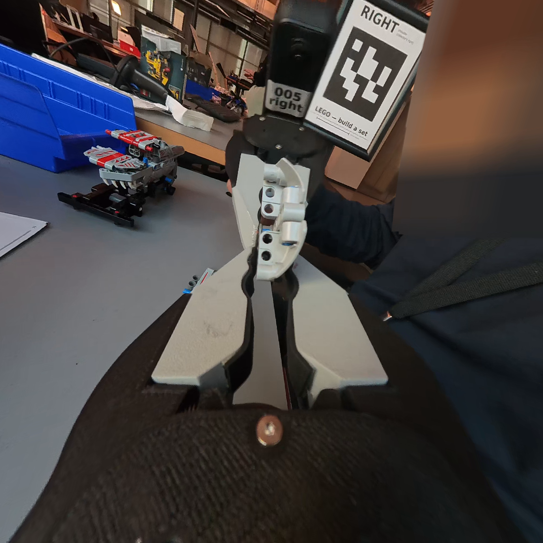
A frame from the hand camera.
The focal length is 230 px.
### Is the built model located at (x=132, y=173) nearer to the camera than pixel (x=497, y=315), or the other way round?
The nearer one is pixel (x=497, y=315).

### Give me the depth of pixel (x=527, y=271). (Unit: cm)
Depth: 15.7 cm.

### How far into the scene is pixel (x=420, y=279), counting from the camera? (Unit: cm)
Its depth is about 23.7 cm.

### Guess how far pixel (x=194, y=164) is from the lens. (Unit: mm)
It's 586 mm away.

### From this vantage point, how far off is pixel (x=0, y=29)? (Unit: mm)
It's about 1892 mm away.

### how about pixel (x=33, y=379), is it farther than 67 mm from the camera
yep

